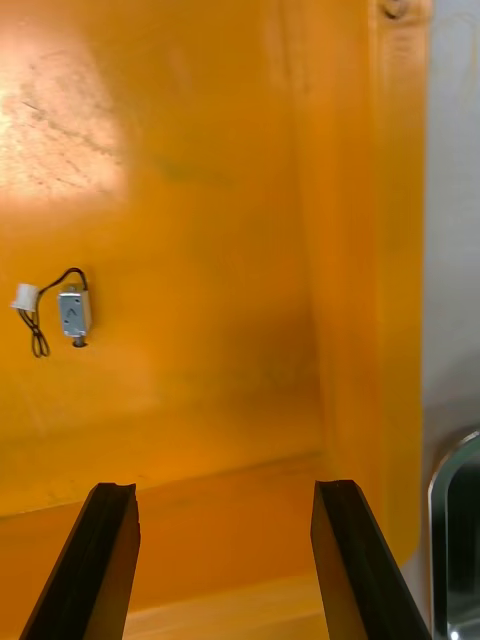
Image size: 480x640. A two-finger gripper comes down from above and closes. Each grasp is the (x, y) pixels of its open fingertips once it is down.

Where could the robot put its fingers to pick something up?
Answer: [[39, 307], [115, 307]]

